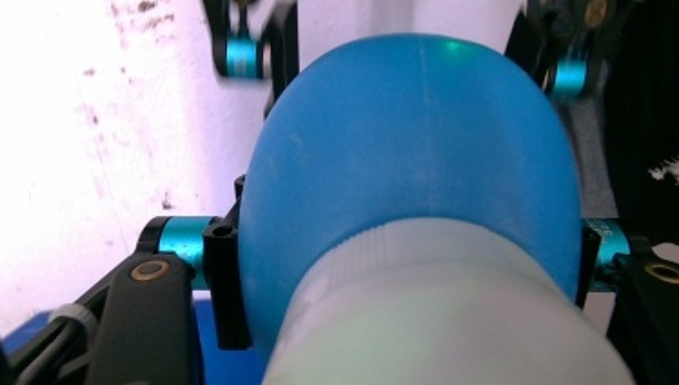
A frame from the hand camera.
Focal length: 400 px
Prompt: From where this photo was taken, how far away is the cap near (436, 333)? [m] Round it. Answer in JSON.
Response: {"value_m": 0.05}

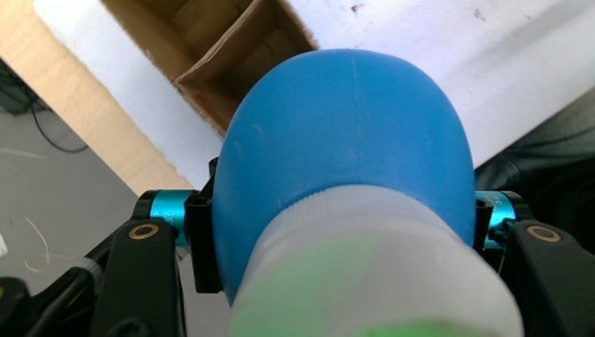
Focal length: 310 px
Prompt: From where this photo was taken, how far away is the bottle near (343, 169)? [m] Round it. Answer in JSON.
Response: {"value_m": 0.08}

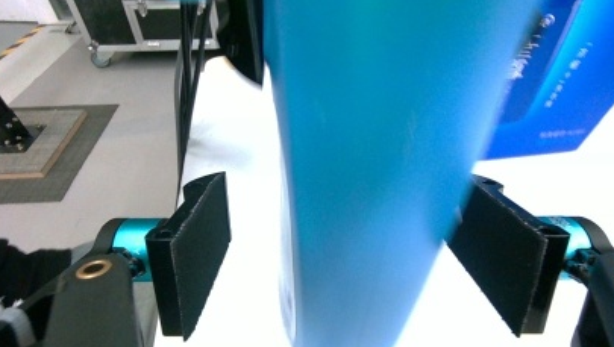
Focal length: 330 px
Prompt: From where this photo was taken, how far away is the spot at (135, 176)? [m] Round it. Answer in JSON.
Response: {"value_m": 1.54}

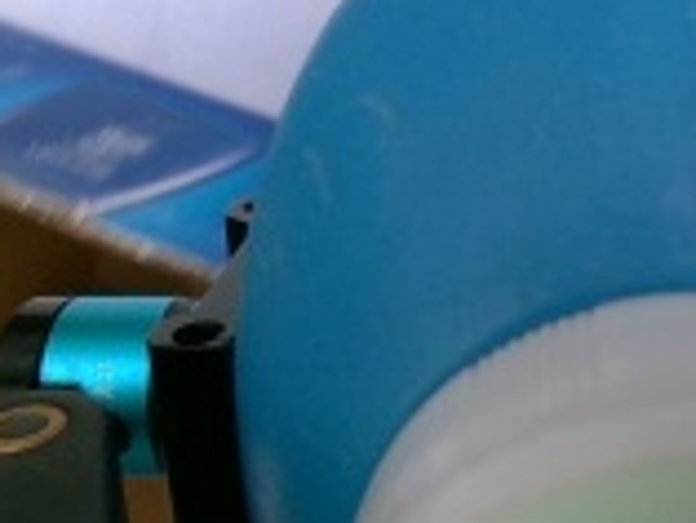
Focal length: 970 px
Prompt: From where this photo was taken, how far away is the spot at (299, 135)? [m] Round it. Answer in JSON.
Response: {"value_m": 0.09}

